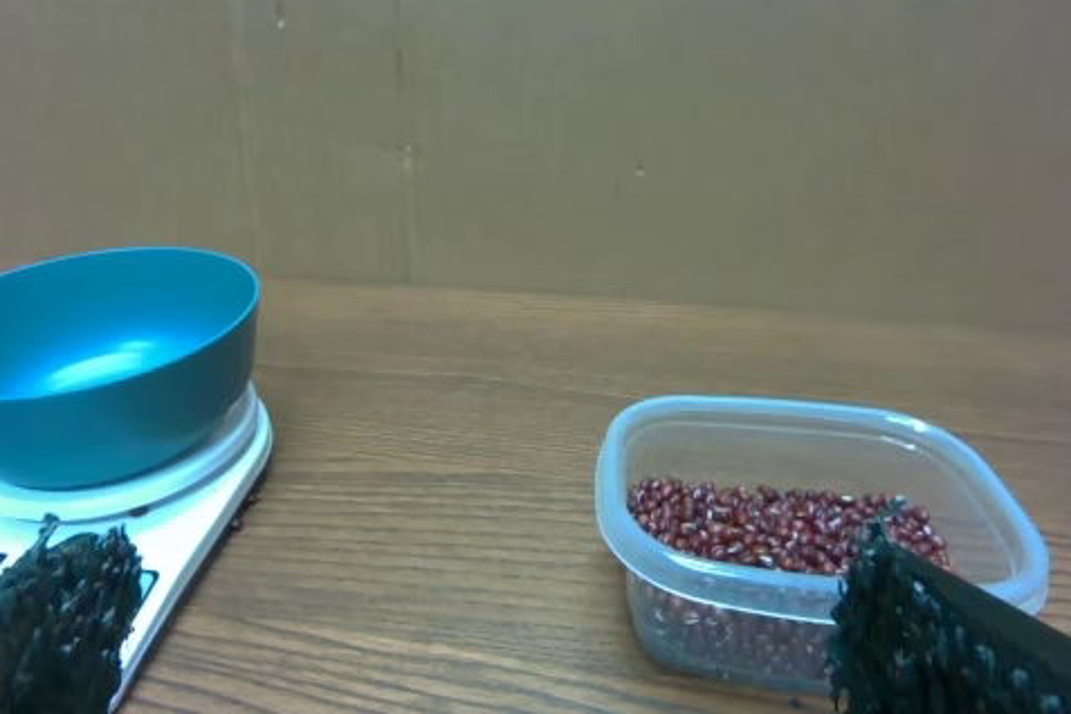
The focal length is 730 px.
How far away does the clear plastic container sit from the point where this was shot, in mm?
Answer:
261mm
